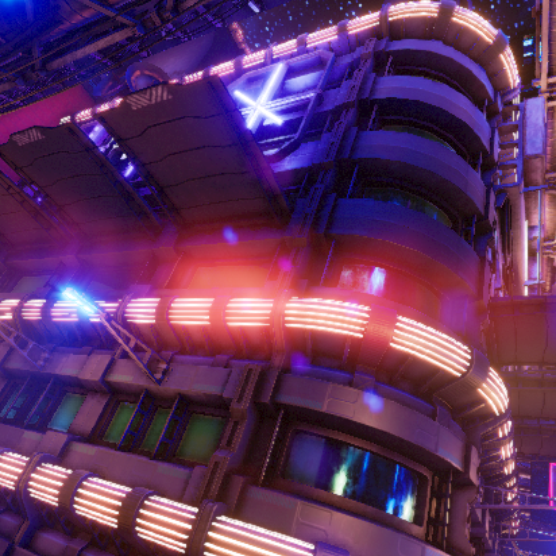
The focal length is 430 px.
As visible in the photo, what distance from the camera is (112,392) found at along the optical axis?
38.8 ft

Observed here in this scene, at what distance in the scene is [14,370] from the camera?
14.0 metres

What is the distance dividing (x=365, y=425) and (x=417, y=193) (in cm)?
744

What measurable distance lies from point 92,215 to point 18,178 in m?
12.7

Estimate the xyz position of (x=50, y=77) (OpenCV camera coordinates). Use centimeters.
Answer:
(-929, -813, 1861)

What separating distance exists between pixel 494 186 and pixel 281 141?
781 centimetres

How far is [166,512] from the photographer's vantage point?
7.72 m

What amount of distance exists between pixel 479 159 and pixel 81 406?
1454cm

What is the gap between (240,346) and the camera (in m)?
10.7

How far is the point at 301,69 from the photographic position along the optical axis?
60.1 ft

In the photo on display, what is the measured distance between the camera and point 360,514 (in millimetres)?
7896

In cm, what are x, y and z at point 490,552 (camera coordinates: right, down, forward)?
(833, 1077, 1595)

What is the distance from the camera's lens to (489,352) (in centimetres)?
1457

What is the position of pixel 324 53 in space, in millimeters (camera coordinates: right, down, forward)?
(1836, -8647, 17332)

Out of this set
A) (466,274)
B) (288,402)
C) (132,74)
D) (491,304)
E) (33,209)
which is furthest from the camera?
(132,74)

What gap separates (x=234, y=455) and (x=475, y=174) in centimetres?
1095

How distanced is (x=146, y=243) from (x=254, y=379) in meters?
7.96

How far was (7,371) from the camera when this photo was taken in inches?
563

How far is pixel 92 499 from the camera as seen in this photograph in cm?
860

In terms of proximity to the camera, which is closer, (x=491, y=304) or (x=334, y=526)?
(x=334, y=526)

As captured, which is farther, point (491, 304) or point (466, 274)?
point (491, 304)

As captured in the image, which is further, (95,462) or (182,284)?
(182,284)

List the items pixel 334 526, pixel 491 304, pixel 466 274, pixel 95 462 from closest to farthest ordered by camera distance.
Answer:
pixel 334 526 < pixel 95 462 < pixel 466 274 < pixel 491 304
